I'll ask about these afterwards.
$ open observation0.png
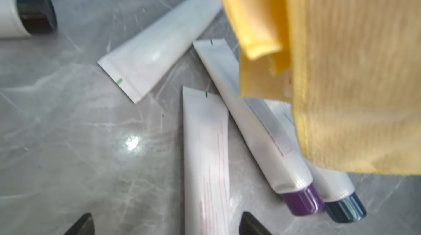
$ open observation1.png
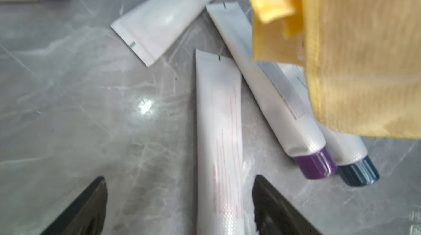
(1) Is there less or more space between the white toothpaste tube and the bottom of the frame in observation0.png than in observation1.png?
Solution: less
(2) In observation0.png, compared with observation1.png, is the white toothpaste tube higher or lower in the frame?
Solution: lower
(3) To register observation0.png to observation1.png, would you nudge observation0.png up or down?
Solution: up
